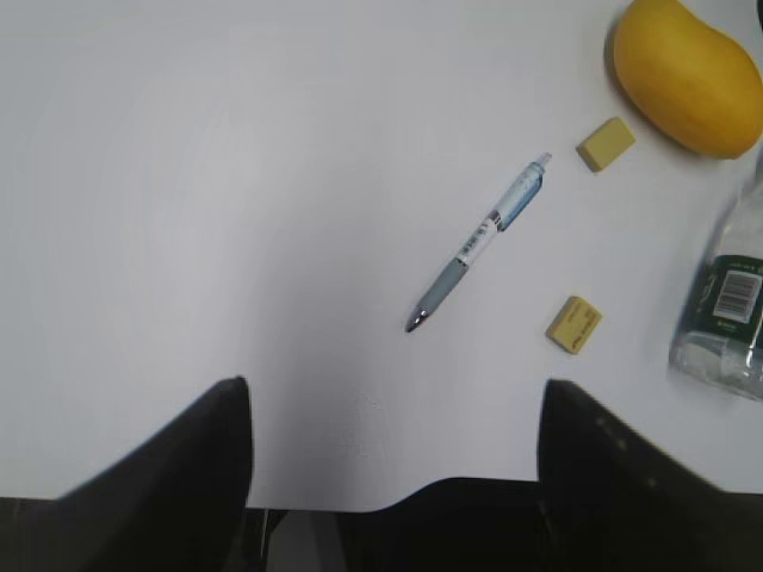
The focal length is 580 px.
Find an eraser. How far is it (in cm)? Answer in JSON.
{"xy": [576, 321], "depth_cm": 38.0}
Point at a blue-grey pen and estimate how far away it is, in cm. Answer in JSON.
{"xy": [526, 187], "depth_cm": 37.6}
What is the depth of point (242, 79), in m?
0.352
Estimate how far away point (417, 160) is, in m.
0.372
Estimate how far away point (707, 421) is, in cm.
41.0
